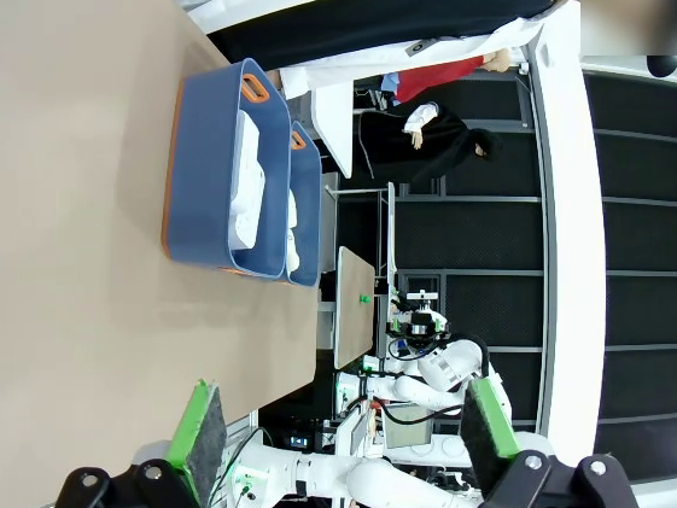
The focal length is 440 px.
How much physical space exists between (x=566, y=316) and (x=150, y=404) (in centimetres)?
391.1

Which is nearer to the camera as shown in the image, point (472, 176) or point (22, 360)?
point (22, 360)

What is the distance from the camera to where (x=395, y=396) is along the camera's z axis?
193.6 centimetres

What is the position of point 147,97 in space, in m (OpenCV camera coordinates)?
(-0.223, -0.187, 0.460)

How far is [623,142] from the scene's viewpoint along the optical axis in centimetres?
363.0

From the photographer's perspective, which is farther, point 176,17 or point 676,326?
point 676,326

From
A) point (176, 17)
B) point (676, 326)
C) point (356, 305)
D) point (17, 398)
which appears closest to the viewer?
point (17, 398)

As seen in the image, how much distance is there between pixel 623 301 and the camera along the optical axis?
351.7cm

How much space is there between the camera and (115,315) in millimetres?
408

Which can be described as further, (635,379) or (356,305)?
(635,379)

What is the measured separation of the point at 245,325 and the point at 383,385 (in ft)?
4.837

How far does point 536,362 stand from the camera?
364.2cm

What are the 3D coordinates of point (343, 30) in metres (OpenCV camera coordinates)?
(0.011, -0.403, 0.722)

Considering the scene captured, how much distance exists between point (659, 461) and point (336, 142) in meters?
4.473

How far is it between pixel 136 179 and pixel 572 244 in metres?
3.977

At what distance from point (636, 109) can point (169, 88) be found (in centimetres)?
472.0

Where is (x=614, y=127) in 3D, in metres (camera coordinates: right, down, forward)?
(2.770, -1.292, 3.660)

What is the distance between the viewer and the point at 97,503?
0.259ft

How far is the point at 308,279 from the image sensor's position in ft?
2.744

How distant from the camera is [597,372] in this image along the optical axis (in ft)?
11.423

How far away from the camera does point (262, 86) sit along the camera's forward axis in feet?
1.978

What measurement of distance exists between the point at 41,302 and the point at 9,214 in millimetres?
81

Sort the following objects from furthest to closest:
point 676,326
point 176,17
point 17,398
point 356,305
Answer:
point 676,326 > point 356,305 > point 176,17 > point 17,398
